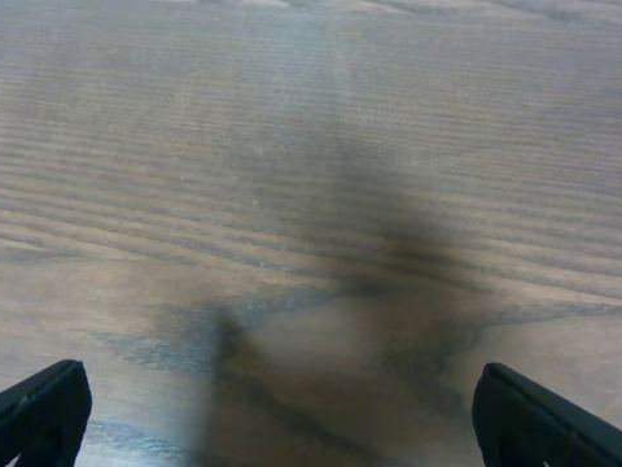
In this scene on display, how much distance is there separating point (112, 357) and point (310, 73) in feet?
0.592

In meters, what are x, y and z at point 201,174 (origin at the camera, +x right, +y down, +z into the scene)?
(-0.056, -0.030, 0.209)

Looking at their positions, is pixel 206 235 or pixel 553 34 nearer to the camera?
pixel 206 235

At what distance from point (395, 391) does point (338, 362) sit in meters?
0.025

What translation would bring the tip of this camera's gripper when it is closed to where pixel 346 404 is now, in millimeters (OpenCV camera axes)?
(23, 33, 72)

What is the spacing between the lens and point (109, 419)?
0.523 ft

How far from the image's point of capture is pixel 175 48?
247mm

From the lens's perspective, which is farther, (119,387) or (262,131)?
(262,131)

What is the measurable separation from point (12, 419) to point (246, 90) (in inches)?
7.97

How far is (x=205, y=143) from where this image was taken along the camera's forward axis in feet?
0.714

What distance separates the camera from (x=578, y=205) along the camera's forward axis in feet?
0.692

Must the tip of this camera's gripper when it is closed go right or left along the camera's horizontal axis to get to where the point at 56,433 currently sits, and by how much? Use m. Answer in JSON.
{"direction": "left", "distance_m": 0.043}

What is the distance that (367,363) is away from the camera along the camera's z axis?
6.85 inches

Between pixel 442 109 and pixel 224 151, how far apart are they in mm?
119

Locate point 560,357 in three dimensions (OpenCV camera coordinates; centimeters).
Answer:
(10.2, 5.1, 17.9)

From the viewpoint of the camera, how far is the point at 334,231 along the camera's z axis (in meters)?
0.199

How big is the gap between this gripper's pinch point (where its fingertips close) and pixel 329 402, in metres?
0.081

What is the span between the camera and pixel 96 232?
193 mm

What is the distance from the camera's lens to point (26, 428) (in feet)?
0.231

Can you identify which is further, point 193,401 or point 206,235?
point 206,235

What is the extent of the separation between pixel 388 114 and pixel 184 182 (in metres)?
0.114

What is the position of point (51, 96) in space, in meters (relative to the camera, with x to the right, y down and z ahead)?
(-0.148, -0.078, 0.228)

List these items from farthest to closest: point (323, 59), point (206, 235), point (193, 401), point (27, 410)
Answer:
point (323, 59), point (206, 235), point (193, 401), point (27, 410)

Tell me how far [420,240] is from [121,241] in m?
0.140

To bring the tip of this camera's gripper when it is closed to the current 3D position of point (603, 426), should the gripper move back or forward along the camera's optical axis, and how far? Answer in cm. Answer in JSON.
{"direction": "back", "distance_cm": 2.6}

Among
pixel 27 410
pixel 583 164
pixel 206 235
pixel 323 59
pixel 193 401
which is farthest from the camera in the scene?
pixel 323 59

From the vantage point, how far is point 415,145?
0.222m
